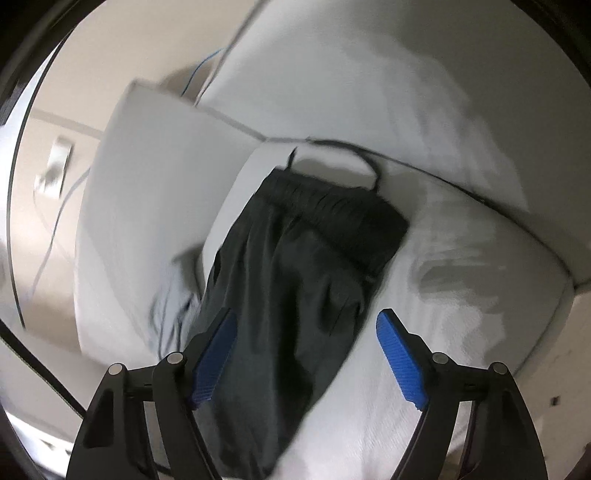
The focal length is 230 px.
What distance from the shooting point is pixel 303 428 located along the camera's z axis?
18.7cm

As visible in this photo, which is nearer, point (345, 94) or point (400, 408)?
point (400, 408)

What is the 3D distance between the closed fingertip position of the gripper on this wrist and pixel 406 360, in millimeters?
69

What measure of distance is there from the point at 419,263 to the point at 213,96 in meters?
0.426

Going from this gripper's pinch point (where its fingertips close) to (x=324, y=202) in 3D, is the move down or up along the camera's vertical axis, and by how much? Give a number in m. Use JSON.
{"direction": "up", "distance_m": 0.080}

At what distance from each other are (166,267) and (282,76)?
21.71 inches

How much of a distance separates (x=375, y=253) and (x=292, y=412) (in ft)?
0.565

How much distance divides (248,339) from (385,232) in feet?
0.564

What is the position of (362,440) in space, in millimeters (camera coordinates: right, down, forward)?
(54, 164, 140)

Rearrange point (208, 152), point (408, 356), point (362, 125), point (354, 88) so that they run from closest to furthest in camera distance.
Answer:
point (408, 356) < point (354, 88) < point (362, 125) < point (208, 152)

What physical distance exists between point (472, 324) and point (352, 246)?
0.108 meters

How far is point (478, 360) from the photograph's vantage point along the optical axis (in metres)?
0.103

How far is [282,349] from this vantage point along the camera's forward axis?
184 mm

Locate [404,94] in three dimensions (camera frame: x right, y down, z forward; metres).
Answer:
(0.077, -0.117, 0.125)

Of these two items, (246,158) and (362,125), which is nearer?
(362,125)

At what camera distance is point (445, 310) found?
135 mm

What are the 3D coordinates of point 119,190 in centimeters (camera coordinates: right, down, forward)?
(-44.6, -15.1, 41.2)

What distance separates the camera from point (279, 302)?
19.3 centimetres

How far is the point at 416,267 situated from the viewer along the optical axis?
0.163 m

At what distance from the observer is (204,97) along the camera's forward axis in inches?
13.54

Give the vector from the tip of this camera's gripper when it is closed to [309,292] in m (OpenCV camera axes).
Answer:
(0.006, -0.005, 0.046)

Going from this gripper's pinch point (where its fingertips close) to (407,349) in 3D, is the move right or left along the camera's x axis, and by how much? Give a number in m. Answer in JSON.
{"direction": "right", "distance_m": 0.041}

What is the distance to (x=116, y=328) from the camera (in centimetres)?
54.5

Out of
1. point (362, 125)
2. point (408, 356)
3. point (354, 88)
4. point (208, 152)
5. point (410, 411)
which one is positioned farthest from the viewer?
point (208, 152)

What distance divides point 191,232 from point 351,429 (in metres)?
0.546

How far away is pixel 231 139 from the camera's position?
47.7 cm

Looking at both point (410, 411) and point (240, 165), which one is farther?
point (240, 165)
